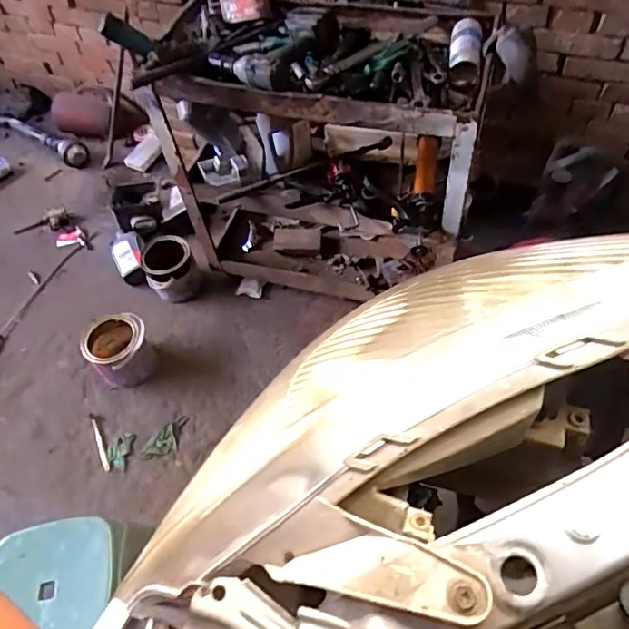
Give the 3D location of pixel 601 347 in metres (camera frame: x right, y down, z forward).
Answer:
(0.166, 0.019, 0.304)

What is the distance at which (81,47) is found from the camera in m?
2.030

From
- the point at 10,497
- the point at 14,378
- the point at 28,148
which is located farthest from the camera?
the point at 28,148

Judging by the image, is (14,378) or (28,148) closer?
(14,378)

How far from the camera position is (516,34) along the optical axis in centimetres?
100.7

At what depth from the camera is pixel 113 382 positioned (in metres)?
1.602

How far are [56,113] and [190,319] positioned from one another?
3.753ft

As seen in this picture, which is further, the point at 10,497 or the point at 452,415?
the point at 10,497

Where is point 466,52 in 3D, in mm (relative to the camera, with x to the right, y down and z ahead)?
(315, -546, 1079)

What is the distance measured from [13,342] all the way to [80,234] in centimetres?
44.3

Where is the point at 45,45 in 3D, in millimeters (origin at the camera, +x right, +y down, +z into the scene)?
(-1032, -1035, 2039)

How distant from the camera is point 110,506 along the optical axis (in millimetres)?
1414

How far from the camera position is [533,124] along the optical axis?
1626 mm

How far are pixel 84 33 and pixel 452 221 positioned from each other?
63.31 inches

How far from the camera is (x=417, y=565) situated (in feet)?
0.923

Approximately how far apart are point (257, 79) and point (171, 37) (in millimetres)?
288

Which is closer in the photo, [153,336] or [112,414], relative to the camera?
[112,414]

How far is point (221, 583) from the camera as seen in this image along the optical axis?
0.334 metres

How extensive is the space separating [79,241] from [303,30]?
1.224 metres

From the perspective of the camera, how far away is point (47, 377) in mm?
1635

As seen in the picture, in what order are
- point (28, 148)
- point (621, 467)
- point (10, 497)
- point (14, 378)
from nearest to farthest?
point (621, 467)
point (10, 497)
point (14, 378)
point (28, 148)

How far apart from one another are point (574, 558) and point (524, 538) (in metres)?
0.025

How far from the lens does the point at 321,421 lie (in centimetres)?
33.7
